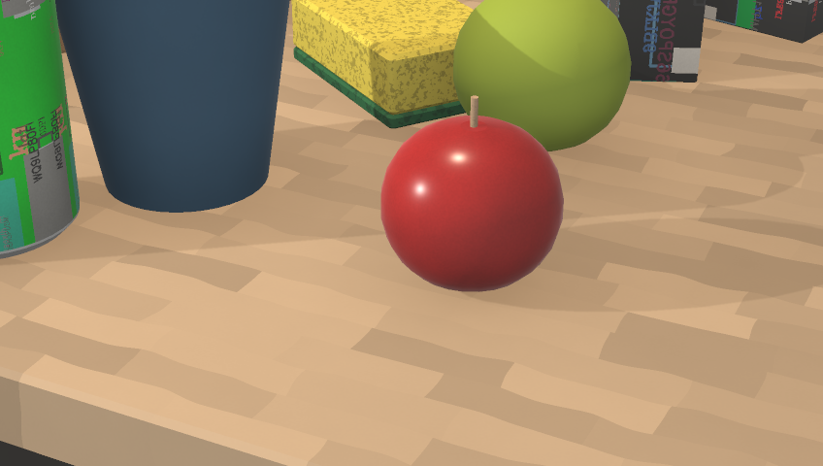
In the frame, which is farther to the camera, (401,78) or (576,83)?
(401,78)

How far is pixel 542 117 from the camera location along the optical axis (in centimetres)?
53.1

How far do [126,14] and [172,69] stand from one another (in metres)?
0.025

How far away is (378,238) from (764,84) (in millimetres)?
230

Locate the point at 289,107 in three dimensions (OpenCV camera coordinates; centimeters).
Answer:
(-5.4, -5.6, 60.5)

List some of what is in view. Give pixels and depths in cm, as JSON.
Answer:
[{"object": "sponge", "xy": [384, 53], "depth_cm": 57.3}]

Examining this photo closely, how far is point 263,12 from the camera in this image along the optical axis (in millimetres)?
485

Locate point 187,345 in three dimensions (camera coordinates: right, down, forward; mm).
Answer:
(-71, 36, 434)

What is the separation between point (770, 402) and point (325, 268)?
158 millimetres

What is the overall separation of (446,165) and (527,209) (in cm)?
2.9

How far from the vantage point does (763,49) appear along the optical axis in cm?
67.0

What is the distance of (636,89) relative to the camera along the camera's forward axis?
2.048ft

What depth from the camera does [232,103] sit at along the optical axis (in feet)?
1.625

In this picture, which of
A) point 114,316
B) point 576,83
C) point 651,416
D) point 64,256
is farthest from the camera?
point 576,83

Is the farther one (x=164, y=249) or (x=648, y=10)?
(x=648, y=10)

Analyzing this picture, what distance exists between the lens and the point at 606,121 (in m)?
0.546

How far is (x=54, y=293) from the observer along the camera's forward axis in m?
0.462

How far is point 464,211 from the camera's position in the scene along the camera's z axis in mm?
430
